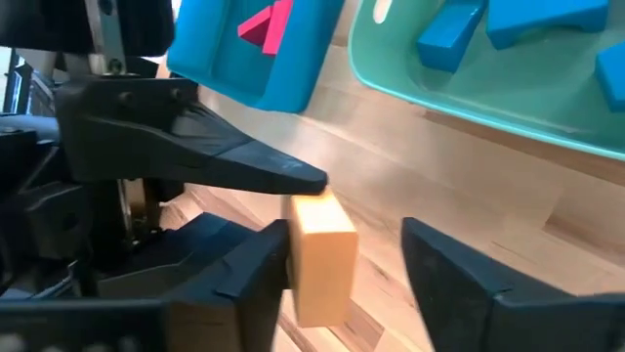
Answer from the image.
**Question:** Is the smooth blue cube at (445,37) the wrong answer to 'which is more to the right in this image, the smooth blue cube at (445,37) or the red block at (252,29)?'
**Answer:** no

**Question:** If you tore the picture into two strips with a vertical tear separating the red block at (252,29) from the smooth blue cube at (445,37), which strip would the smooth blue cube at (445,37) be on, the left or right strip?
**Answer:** right

